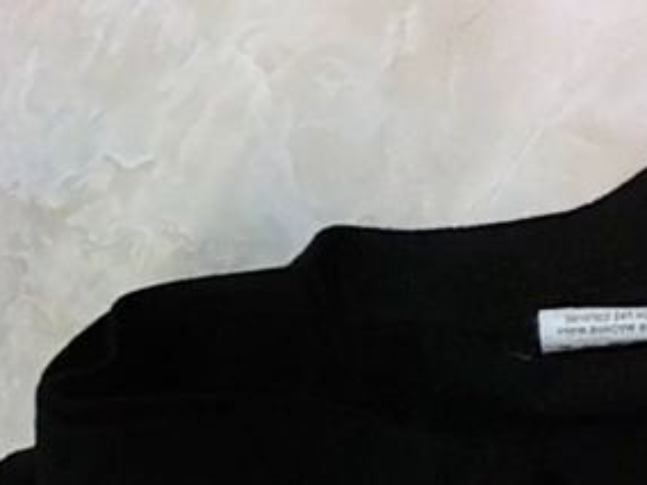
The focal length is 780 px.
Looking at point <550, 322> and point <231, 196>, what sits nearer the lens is point <550, 322>.
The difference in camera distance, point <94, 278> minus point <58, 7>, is -6 cm.
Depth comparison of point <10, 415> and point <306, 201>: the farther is point <10, 415>.
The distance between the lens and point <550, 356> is 15 cm.
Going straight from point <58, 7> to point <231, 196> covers 15 cm.
